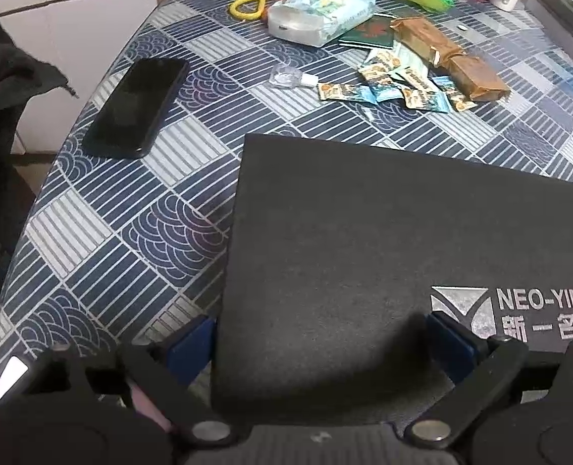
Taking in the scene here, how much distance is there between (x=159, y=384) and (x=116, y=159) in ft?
1.012

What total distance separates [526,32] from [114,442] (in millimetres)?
937

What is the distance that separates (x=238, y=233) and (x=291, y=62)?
0.349 m

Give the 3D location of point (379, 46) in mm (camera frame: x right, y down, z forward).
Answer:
(122, -252, 453)

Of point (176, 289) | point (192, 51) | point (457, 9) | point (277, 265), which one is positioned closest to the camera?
point (277, 265)

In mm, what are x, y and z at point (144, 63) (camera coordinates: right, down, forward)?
(-176, -203, 402)

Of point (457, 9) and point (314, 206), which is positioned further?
point (457, 9)

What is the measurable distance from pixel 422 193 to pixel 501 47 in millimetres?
589

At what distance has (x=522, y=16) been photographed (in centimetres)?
68.1

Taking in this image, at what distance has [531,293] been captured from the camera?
15.2cm

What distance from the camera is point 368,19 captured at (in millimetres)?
488

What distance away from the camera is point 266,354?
0.134 meters

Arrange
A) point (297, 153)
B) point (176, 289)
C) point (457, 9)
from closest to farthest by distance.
point (297, 153) → point (176, 289) → point (457, 9)

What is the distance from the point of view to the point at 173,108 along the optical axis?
375 mm

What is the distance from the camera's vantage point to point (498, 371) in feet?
0.243

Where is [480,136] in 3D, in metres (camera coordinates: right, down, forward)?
(0.227, -0.114, 0.394)

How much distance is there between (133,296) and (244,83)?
10.46 inches

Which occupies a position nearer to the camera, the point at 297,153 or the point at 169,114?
the point at 297,153

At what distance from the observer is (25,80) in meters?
0.370

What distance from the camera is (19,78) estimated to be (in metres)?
0.361

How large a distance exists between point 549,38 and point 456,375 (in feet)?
3.030

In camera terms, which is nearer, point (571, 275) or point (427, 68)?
point (571, 275)

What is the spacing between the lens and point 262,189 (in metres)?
0.169
